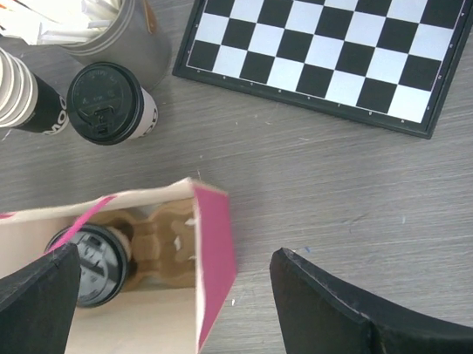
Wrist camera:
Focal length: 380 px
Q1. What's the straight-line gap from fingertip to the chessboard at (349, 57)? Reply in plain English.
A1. Distance from the claw tips to the chessboard is estimated at 16 inches.

